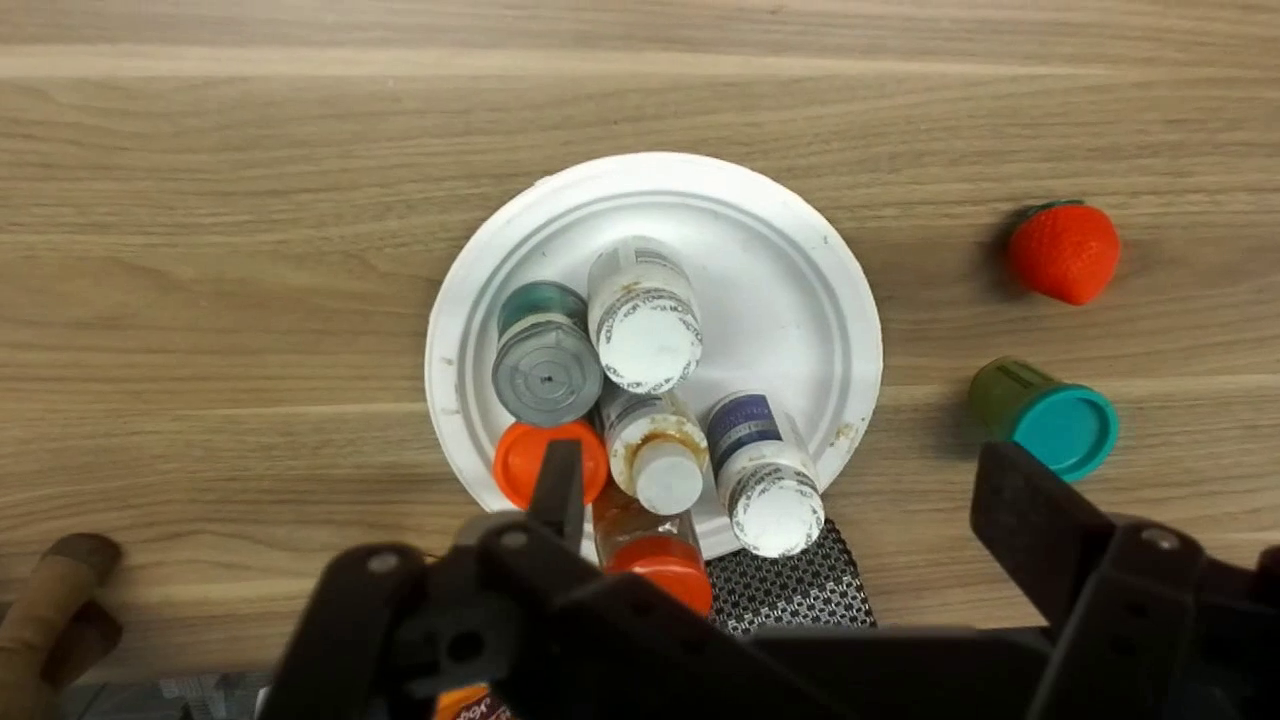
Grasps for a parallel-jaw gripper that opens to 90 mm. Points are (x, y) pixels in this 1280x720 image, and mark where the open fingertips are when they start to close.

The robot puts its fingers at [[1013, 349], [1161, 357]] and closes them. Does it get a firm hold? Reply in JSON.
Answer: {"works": false, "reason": "misses"}

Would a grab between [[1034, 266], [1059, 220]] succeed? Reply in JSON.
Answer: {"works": false, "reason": "too_narrow"}

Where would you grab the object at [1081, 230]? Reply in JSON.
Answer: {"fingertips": [[1011, 304], [1085, 178]]}

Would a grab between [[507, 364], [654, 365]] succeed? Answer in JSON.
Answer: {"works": false, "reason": "finger_hits_object"}

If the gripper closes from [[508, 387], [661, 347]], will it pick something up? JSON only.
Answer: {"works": false, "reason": "finger_hits_object"}

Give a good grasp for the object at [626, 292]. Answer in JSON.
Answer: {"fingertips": [[572, 335], [714, 302]]}

